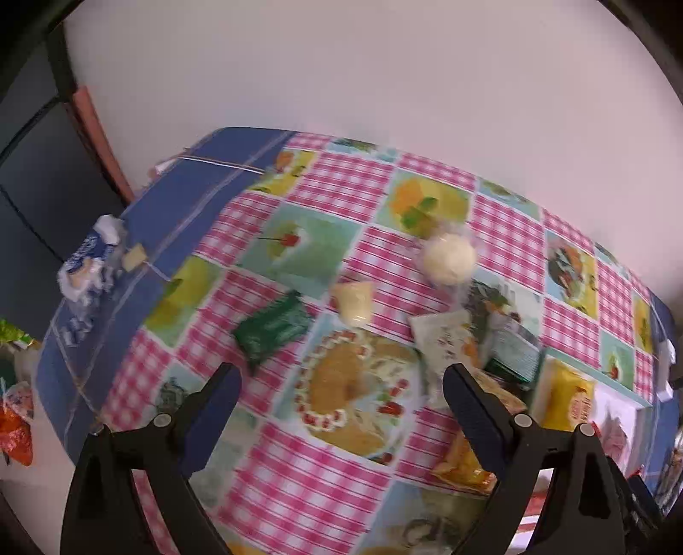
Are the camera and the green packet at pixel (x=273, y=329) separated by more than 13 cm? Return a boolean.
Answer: True
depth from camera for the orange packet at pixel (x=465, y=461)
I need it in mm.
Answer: ~161 mm.
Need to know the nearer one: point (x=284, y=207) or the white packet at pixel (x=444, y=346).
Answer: The white packet at pixel (x=444, y=346).
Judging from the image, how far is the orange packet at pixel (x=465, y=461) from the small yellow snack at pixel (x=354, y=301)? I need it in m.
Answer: ~0.170 m.
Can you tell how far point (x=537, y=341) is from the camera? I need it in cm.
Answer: ~21.1 cm.
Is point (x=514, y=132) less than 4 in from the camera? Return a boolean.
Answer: False
